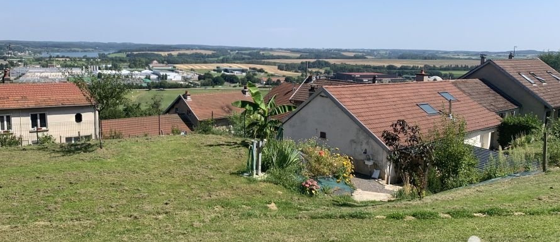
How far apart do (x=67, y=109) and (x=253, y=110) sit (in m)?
15.9

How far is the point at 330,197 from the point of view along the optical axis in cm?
1472

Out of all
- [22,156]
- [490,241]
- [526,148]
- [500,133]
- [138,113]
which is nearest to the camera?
[490,241]

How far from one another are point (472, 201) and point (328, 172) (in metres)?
6.04

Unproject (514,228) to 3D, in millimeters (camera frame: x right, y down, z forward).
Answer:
(4612, 2111, 8962)

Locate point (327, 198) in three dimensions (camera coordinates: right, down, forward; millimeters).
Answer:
(1529, 2484, 14558)

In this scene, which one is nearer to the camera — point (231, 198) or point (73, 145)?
point (231, 198)

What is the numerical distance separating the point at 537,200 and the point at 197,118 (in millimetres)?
31236

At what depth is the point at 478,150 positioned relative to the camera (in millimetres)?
21499

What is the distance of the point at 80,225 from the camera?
10242 mm

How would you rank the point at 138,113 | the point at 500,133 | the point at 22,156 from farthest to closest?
the point at 138,113, the point at 500,133, the point at 22,156

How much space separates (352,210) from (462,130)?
22.3ft

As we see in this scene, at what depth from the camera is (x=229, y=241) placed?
29.8 feet

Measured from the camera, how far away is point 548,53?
67.0 meters

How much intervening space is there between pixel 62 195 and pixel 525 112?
1237 inches

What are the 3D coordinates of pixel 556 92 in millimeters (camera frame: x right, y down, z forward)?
(20797, -2113, 34309)

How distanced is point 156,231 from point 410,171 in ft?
25.1

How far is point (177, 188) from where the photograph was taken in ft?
45.9

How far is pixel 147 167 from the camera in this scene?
16.7 metres

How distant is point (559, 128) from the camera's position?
27.1 meters

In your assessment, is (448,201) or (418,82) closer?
(448,201)

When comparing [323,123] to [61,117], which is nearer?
[323,123]

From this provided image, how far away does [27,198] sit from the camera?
1238 cm
